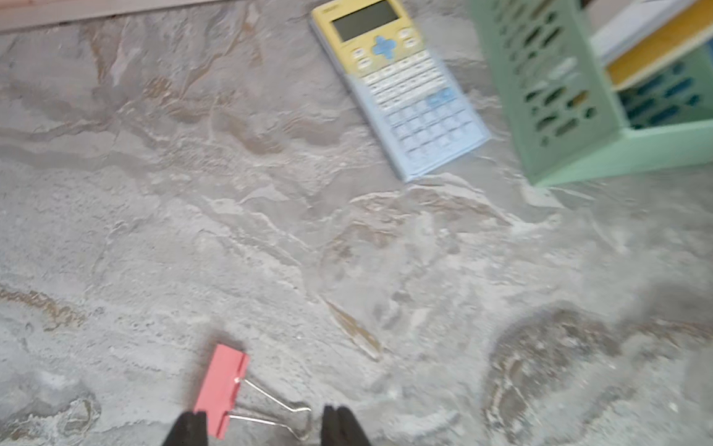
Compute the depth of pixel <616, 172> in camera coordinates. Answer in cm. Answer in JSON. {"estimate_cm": 39}
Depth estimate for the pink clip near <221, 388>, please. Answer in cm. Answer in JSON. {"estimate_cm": 27}
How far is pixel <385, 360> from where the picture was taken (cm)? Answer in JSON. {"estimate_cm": 31}
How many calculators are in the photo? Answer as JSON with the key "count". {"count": 1}
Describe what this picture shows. A yellow and blue calculator, a pinkish-red binder clip and a green basket holding some items sit on a grey marble-patterned surface, with dark gripper tips at the bottom edge.
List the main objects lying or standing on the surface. calculator, binder clip, green basket
